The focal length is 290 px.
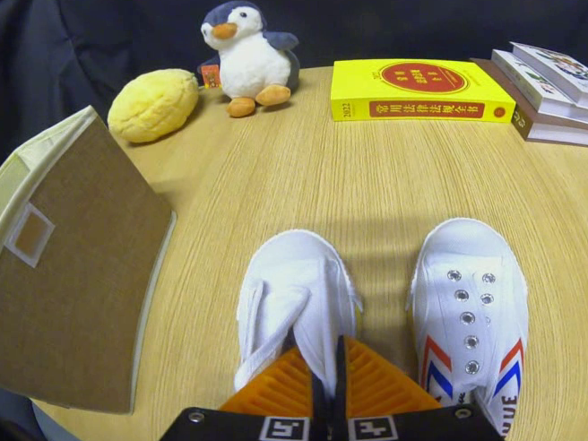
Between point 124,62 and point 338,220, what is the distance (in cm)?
98.2

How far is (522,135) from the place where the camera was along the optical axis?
0.962 feet

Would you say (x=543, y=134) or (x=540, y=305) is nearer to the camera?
(x=540, y=305)

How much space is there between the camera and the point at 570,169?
0.244 metres

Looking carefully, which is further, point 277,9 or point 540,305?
point 277,9

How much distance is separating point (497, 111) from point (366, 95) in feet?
0.615

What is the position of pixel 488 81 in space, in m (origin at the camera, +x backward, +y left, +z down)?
(-0.333, -0.292, -0.252)

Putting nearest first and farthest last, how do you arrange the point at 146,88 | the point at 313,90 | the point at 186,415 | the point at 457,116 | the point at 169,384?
the point at 186,415, the point at 169,384, the point at 457,116, the point at 146,88, the point at 313,90

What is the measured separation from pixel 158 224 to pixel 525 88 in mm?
527

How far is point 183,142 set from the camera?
431 mm

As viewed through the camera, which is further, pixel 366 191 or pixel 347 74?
pixel 347 74

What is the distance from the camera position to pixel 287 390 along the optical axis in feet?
0.309

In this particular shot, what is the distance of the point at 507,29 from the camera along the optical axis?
0.361m

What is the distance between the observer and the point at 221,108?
18.61 inches

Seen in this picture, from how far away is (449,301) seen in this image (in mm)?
160

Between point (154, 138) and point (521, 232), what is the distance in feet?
1.760

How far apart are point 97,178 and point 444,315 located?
0.938 ft

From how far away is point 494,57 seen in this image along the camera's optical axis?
1.220 ft

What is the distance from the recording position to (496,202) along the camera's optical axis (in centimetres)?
24.4

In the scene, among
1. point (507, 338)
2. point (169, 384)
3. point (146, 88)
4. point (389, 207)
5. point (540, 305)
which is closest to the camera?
point (507, 338)

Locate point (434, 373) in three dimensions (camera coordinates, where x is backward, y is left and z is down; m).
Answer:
(-0.135, -0.078, 0.103)

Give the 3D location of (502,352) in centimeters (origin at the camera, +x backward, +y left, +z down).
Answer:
(-12.5, -12.0, 9.2)

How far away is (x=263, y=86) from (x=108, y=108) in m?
0.779
